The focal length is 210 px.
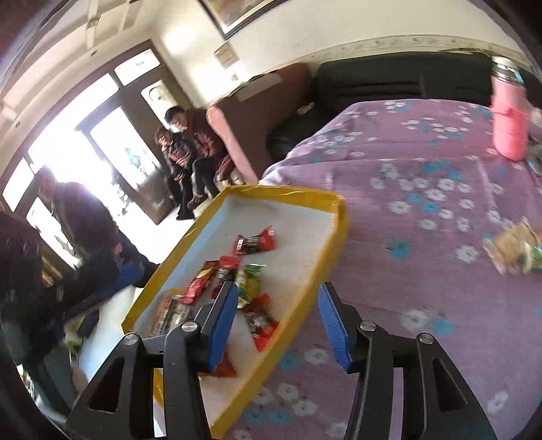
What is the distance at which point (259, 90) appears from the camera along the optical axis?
1.152m

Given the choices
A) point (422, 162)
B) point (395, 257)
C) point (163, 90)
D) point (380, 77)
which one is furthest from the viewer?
point (163, 90)

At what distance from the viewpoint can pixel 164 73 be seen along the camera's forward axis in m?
2.114

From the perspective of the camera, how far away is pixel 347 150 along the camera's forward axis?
1.178 feet

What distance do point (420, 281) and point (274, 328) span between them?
154mm

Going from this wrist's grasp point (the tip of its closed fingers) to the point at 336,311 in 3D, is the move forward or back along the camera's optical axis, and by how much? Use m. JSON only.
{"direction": "back", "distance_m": 0.043}

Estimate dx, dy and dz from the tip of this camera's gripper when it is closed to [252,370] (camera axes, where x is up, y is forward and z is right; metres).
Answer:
(-0.076, 0.015, -0.021)

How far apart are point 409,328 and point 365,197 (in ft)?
0.598

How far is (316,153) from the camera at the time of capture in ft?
1.252

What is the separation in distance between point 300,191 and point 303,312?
15.8 cm

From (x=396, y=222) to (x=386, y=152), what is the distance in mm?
165

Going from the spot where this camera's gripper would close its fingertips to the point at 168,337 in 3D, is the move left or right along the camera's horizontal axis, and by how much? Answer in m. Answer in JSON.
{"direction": "left", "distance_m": 0.044}

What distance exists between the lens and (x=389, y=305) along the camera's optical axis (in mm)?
170

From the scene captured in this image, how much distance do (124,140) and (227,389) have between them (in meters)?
3.137

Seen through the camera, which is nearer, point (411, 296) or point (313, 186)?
point (411, 296)

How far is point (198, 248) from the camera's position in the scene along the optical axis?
0.338m

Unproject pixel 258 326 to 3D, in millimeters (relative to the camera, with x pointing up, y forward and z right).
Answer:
(-95, 198, -18)

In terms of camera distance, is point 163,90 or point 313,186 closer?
point 313,186

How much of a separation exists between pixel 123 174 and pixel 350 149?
2.993 m

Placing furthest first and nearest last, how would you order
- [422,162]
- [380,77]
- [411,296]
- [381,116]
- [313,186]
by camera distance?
1. [380,77]
2. [381,116]
3. [313,186]
4. [422,162]
5. [411,296]

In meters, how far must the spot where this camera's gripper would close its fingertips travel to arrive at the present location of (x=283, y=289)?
0.106

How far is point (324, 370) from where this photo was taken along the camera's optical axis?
0.157 metres

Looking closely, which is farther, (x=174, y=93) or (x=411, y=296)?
(x=174, y=93)

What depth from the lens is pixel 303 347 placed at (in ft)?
0.594

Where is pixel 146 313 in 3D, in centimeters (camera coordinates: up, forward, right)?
(-13.1, 27.4, -21.2)

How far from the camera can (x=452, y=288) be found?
0.145 metres

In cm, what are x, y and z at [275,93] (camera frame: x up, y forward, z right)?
(99.1, 123.8, -0.3)
